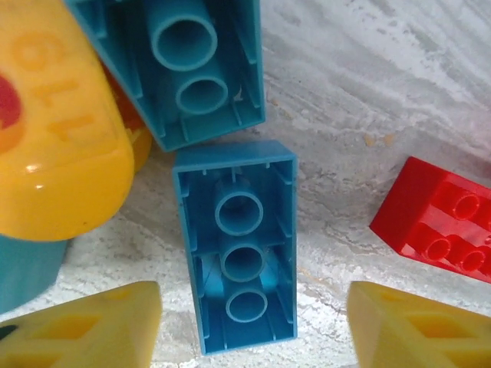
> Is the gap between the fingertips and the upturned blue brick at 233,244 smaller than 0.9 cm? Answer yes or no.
no
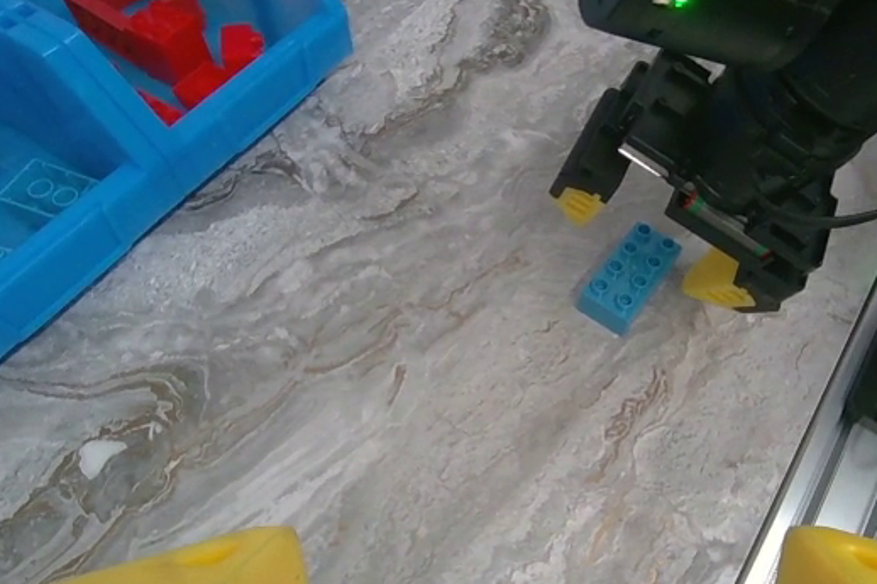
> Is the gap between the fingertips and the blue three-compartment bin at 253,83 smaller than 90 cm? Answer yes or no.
yes
